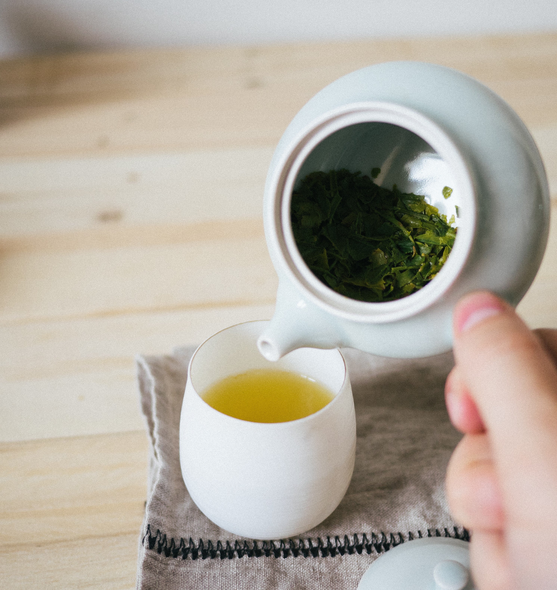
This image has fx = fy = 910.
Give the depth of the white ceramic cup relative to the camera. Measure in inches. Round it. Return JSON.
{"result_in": 14}
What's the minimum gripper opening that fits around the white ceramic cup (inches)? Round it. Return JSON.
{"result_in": 3}
